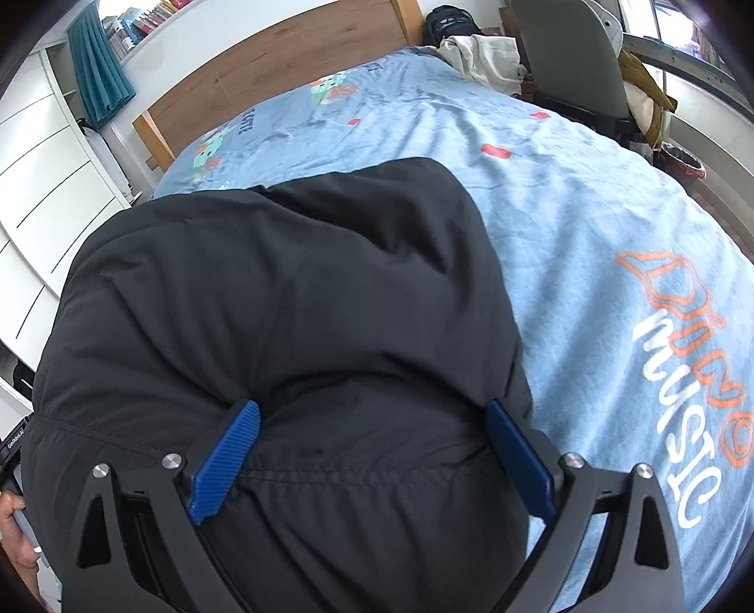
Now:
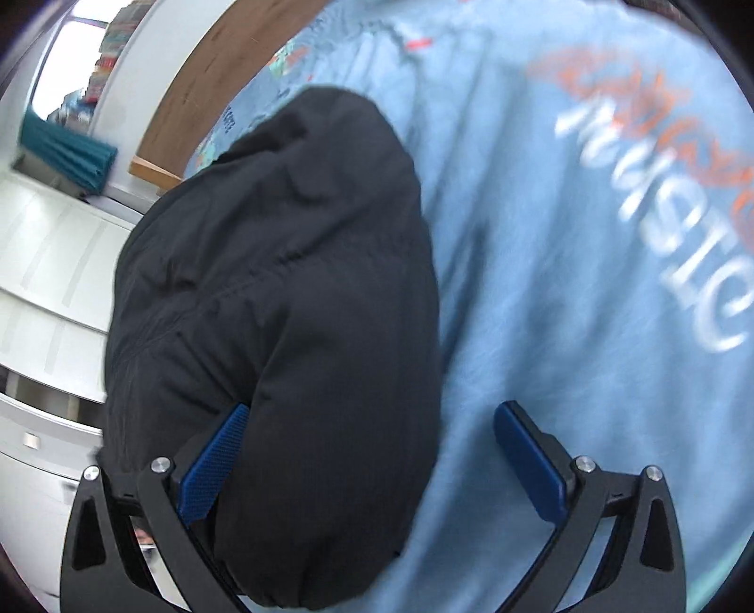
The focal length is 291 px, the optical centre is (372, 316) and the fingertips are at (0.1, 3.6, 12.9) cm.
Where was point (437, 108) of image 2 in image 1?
[523, 248]
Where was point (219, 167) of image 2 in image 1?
[279, 209]
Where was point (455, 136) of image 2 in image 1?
[541, 297]
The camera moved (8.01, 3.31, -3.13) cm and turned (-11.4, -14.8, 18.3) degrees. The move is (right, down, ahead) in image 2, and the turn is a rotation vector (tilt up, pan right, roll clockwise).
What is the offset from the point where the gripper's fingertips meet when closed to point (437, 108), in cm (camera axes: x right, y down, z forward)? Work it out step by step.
In image 1: (523, 248)
Lens distortion: large, but it has little effect on this depth
Without the rotation = (523, 248) rotated by (11.4, 14.8, -18.3) degrees = (606, 89)
Shift in x = 606 − 437 = 169 px
Pixels from centre = 606 − 372 = 234 px
Depth = (focal length × move right − pixels from centre × move ahead) / shift = (291 × 8.01 − 234 × (-3.13)) / 169 = (2330.91 − (-732.42)) / 169 = 3063.33 / 169 = 18.1 cm
Right of the camera ≈ 5.1 cm
Down from the camera ≈ -16.3 cm
Offset = (right, down, depth) − fingertips = (5.1, -16.3, 18.1) − (0.1, 3.6, 12.9) = (5.0, -19.9, 5.2) cm
If I closed now, would that point be between the fingertips? no
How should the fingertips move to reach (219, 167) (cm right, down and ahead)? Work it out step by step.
In image 1: (279, 209)
Lens distortion: too large to triangulate
Estimated depth ≈ 17.9 cm
Right of the camera ≈ -11.7 cm
Down from the camera ≈ -11.5 cm
Offset = (right, down, depth) − fingertips = (-11.7, -11.5, 17.9) − (0.1, 3.6, 12.9) = (-11.8, -15.1, 5.0) cm
If I closed now, would that point be between the fingertips? no
